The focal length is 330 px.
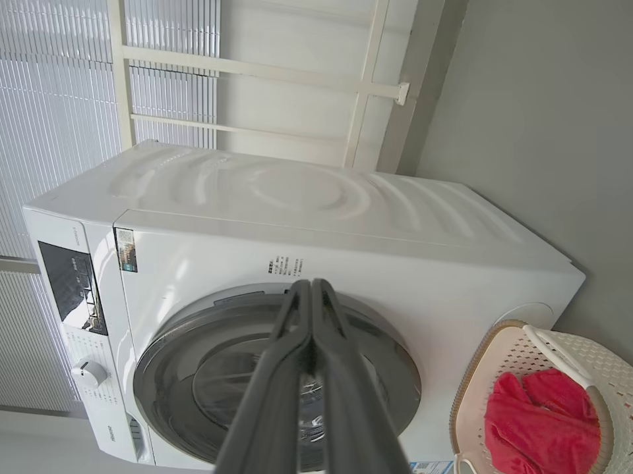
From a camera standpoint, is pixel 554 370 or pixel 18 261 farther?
pixel 18 261

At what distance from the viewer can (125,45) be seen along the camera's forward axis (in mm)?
1103

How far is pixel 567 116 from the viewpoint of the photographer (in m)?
0.600

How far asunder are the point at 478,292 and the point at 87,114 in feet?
5.092

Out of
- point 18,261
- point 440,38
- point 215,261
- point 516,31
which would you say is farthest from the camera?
point 18,261

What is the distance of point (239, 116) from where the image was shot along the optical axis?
4.440 ft

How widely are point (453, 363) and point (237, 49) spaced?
50.34 inches

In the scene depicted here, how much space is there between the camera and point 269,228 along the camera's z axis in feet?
1.471

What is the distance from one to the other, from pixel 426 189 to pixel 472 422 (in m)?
0.487

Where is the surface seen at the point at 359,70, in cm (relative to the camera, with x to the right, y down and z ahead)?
(15.8, -63.4, 130.1)

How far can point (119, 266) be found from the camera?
42.1 centimetres

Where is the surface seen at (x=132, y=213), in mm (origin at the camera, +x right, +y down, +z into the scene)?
(-247, -31, 424)

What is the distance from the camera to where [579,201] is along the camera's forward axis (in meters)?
0.553

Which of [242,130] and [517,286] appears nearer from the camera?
[517,286]

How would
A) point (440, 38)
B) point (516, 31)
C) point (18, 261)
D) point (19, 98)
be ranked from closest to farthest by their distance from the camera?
point (516, 31) < point (440, 38) < point (19, 98) < point (18, 261)

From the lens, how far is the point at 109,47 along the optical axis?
1.217m

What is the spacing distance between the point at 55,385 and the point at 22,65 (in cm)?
188.0

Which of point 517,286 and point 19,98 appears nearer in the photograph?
point 517,286

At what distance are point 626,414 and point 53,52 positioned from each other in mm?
1828

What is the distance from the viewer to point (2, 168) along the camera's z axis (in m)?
1.379

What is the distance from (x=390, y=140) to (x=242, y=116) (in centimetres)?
60.0

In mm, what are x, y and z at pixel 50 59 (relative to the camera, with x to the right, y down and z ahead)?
(-1026, -687, 1219)

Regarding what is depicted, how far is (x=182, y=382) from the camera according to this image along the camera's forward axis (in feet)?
1.655
